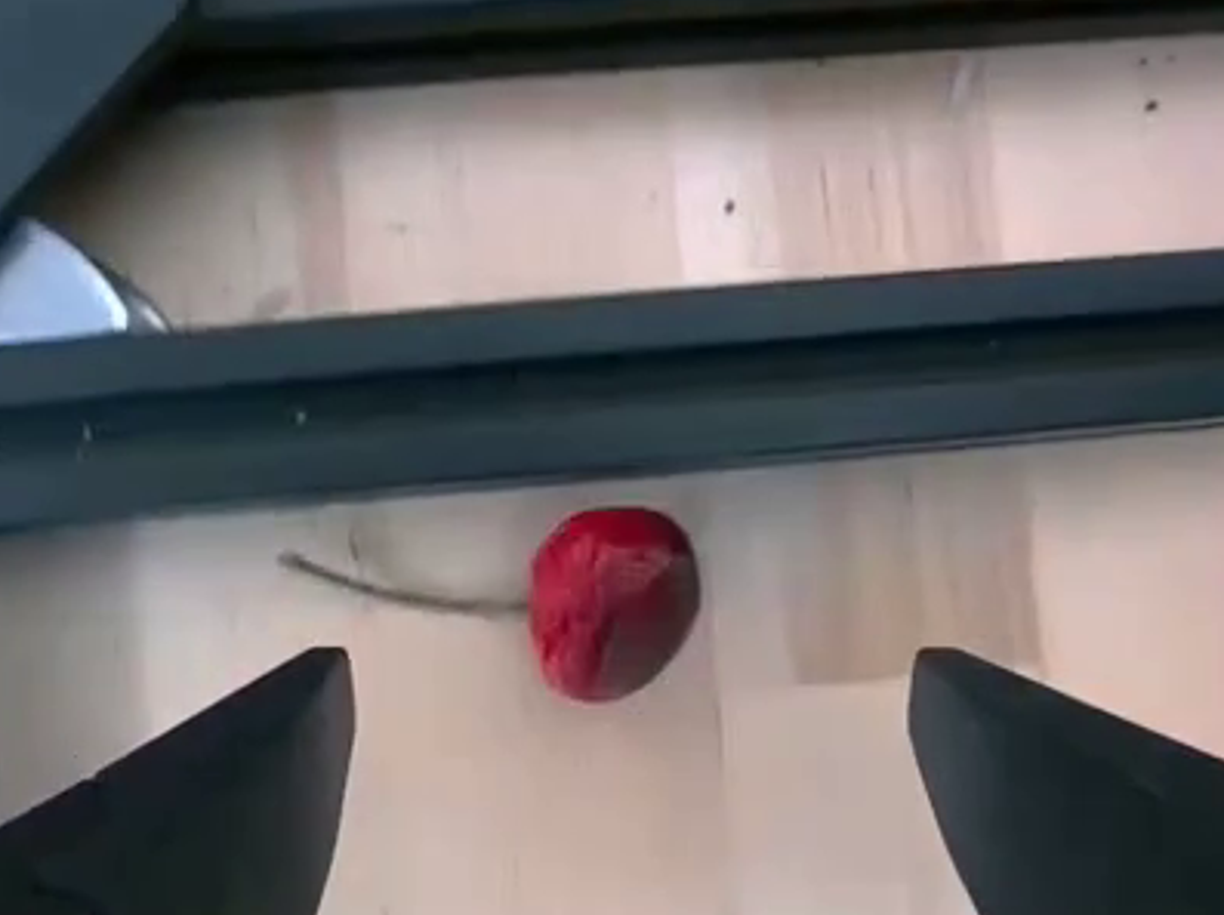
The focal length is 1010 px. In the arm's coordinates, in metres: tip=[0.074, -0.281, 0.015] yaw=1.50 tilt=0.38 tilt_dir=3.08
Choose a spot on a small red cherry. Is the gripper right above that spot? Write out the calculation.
Small red cherry: at (612, 602)
Where the gripper would land: (651, 672)
Error right in the image ≈ -0.005 m
Error up in the image ≈ 0.009 m
Image right, in the arm's axes = (cos(yaw), sin(yaw)) = (cos(1.50), sin(1.50)) = (0.071, 0.997)
Image up, in the arm's axes = (-sin(yaw), cos(yaw)) = (-0.997, 0.071)
Move = error right * image right + error up * image up = -0.005 * (0.071, 0.997) + 0.009 * (-0.997, 0.071) = (-0.009, -0.004) m
New position = tip + move = (0.074, -0.281) + (-0.009, -0.004) = (0.065, -0.285) m
Distance to move = sqrt((-0.009)^2 + (-0.004)^2) = 0.010 m
Lined up (within 0.02 m)? 0.010 < 0.02, so yes
